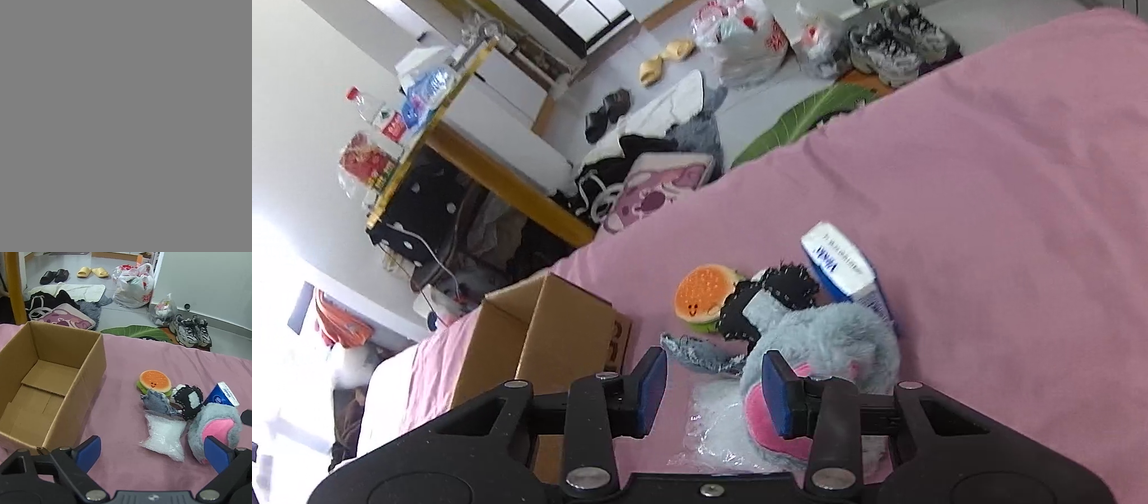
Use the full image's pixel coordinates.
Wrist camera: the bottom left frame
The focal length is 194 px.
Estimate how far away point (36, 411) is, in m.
0.277
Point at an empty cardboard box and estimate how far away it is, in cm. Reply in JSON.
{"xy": [92, 380], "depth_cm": 27.4}
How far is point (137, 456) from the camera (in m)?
0.276
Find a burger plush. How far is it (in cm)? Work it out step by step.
Pixel: (155, 381)
Edges: (137, 381), (171, 382)
Apparent size = sqrt((171 - 137)^2 + (382 - 381)^2) = 34 px
Physical size: about 6.0 cm
Distance = focal length * physical size / apparent size = 194 * 6.0 / 34 = 34.2 cm
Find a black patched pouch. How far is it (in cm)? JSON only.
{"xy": [189, 401], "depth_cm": 30.6}
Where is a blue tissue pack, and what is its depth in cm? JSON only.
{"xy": [223, 395], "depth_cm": 30.2}
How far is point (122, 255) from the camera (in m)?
1.900
